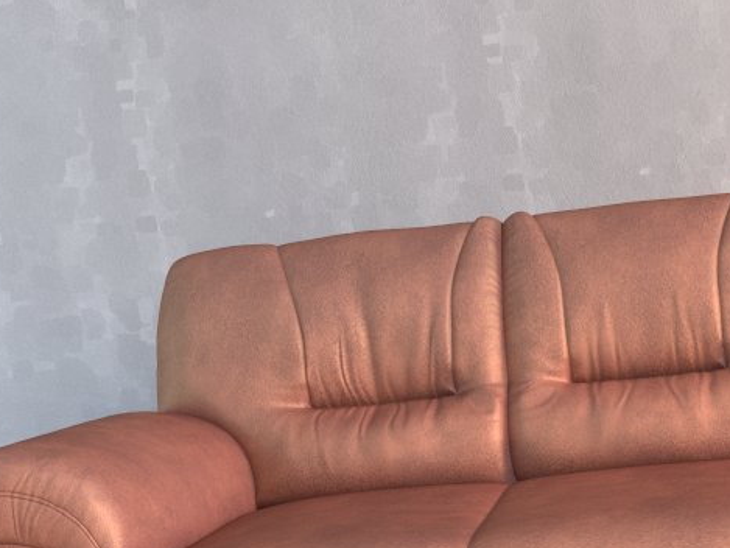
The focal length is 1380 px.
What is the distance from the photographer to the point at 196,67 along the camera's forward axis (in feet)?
13.0

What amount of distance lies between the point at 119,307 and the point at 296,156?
2.20 feet

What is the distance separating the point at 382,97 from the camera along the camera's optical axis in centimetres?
384

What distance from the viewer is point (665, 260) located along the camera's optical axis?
2.69 metres

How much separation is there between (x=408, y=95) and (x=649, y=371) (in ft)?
4.58

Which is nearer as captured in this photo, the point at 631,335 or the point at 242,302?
the point at 631,335

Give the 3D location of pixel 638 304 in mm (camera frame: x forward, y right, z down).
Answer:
(2673, 537, 59)

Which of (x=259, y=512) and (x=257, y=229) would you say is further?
(x=257, y=229)

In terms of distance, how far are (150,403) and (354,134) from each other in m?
0.96

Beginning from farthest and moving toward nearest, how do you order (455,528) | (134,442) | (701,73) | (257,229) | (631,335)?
(257,229), (701,73), (631,335), (134,442), (455,528)

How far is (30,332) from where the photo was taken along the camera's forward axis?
4.09 meters

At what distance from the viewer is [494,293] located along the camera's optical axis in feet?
9.14

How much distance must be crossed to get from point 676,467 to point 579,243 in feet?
1.75

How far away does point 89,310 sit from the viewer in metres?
4.05

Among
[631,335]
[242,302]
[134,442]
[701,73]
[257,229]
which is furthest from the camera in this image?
[257,229]

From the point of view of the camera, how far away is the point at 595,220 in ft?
9.19

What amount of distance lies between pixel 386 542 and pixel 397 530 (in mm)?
66

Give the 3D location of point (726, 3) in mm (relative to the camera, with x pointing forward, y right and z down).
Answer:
(3624, 965, -725)

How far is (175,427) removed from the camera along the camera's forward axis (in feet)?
8.87

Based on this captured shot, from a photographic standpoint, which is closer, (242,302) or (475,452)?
(475,452)

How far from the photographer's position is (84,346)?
4.06 meters

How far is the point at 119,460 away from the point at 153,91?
6.08 feet

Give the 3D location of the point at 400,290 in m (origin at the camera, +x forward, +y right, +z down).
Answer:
(2.81, 0.07, 0.03)
